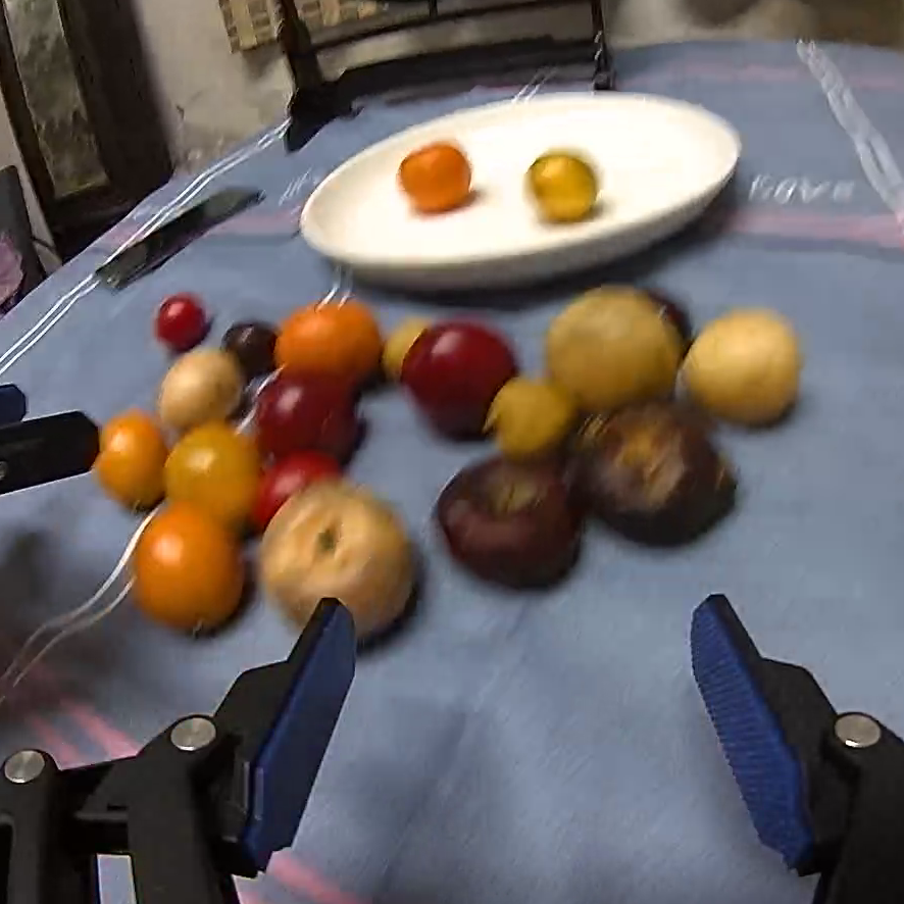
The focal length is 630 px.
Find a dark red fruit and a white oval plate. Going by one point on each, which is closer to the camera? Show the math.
Dark red fruit: at (459, 364), depth ~ 20.4 cm
White oval plate: at (663, 156), depth ~ 36.1 cm
Comparison: 20.4 < 36.1
Answer: dark red fruit
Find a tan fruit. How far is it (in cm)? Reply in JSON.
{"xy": [742, 364], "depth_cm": 18.8}
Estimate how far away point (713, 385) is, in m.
0.194
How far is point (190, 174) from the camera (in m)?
0.572
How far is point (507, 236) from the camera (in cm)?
32.5
